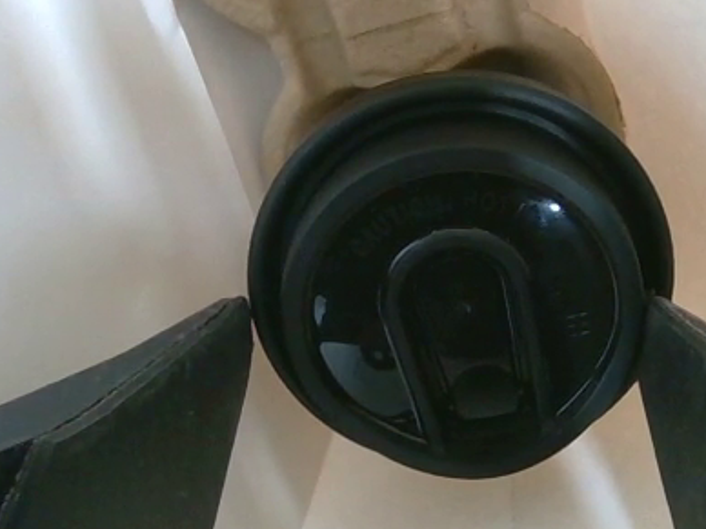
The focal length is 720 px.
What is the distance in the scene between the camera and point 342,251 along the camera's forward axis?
13.4 cm

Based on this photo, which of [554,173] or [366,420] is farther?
[366,420]

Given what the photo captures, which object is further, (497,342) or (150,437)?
(497,342)

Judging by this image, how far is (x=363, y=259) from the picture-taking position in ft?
0.441

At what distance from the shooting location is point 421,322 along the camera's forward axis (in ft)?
0.445

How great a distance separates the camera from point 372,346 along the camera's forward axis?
0.458 ft

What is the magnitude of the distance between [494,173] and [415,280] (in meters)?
0.024

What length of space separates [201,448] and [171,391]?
0.69 inches

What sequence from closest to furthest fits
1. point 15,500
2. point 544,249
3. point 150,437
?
point 15,500, point 150,437, point 544,249

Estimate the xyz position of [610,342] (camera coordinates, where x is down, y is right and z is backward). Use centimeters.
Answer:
(1.5, 4.9, -13.3)

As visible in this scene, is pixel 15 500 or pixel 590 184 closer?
pixel 15 500

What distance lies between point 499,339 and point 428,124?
43 millimetres

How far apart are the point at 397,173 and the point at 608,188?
0.041 metres

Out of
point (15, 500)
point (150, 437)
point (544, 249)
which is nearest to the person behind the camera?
point (15, 500)

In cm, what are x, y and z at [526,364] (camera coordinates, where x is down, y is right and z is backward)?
(1.9, 3.3, -13.4)

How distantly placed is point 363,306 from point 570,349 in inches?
1.60

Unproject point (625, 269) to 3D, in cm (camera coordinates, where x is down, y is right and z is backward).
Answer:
(0.1, 5.0, -12.8)

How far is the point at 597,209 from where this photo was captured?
12.4 centimetres

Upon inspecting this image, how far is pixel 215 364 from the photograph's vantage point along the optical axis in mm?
134

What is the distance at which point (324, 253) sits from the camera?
5.28 inches

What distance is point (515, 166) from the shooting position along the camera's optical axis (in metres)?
0.123

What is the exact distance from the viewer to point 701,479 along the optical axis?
106 mm

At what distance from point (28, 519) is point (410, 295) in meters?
0.073
